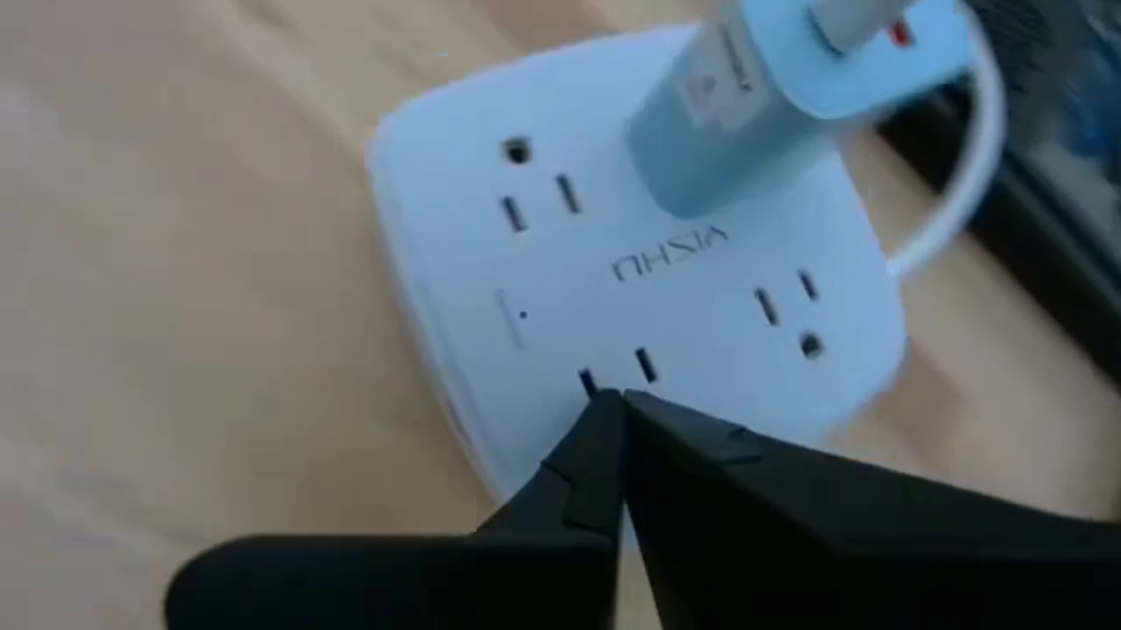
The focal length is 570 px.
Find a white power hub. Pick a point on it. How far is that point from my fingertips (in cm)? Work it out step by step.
Where the fingertips would meet: at (618, 413), depth ≈ 10.9 cm
White power hub: at (726, 312), depth ≈ 11.9 cm
Forward = object depth - fingertip depth = 11.9 - 10.9 = 1.0 cm
Right of the fingertips ≈ 2.4 cm
Down from the fingertips ≈ -2.0 cm
Total distance = √(forward² + right² + down²) = √(1.0² + 2.4² + (-2.0)²) = 3.3 cm
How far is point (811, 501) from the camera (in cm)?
5.4
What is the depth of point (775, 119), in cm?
8.8
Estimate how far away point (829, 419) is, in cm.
12.1
